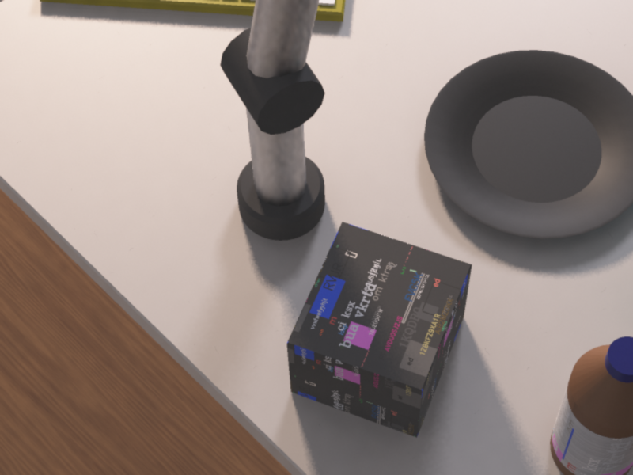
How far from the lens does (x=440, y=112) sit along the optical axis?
1280mm

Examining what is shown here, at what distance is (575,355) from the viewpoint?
45.98 inches

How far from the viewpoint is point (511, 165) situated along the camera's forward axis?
1.261m

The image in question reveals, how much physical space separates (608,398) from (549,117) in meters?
0.368

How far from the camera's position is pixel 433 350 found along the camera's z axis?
1.070 meters

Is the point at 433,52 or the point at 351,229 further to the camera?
the point at 433,52

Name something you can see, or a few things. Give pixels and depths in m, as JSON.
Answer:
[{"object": "plate", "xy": [534, 143], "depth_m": 1.273}]

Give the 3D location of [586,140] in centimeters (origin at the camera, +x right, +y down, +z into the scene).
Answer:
(24.8, -8.9, 127.3)

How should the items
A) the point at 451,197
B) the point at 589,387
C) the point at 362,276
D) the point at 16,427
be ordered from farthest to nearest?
the point at 16,427 → the point at 451,197 → the point at 362,276 → the point at 589,387

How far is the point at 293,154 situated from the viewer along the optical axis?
1.147 m

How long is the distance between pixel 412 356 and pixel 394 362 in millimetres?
15

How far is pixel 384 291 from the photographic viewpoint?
1097 millimetres

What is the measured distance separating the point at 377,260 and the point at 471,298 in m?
0.125

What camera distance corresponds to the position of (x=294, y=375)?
1123mm

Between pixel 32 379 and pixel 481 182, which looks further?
pixel 32 379

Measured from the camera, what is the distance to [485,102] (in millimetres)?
1294

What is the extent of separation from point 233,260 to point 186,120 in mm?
158

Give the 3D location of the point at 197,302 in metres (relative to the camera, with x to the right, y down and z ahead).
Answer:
(-0.103, 0.056, 1.201)
